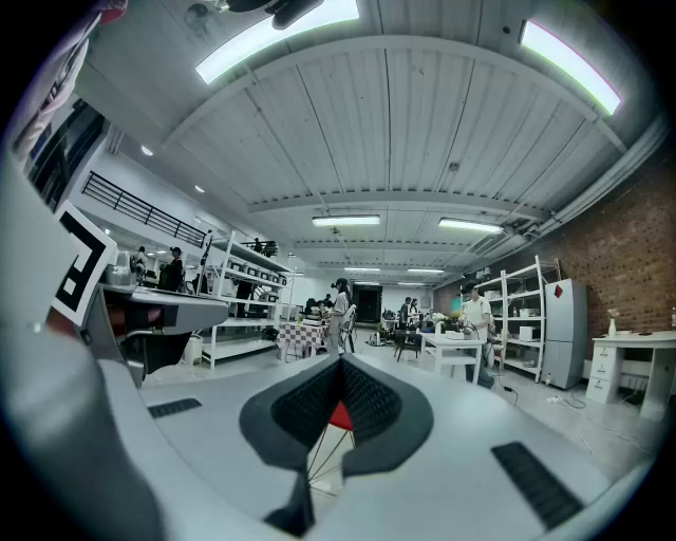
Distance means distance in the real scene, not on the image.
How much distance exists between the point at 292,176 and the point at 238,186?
1081mm

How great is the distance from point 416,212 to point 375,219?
3.081 ft

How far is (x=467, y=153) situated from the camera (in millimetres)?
1353

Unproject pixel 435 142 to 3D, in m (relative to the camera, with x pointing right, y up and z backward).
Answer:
(1.104, 1.499, -1.351)

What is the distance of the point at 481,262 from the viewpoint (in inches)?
153.28

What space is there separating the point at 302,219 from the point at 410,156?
8.095 ft

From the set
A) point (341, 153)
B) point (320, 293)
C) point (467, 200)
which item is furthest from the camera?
point (320, 293)

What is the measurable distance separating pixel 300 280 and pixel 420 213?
188.79 inches

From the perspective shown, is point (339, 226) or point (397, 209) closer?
point (397, 209)

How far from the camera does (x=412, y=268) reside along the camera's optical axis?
493.7 centimetres

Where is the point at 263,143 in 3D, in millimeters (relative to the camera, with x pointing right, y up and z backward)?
(-944, 1633, -1566)

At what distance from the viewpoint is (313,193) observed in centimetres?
254.3

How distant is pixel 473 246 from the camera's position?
332.5cm

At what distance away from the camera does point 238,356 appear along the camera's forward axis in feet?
7.78

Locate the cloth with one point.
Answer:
[339, 415]

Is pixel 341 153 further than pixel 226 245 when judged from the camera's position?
No

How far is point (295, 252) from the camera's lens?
16.299 ft

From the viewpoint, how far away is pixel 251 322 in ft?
8.43
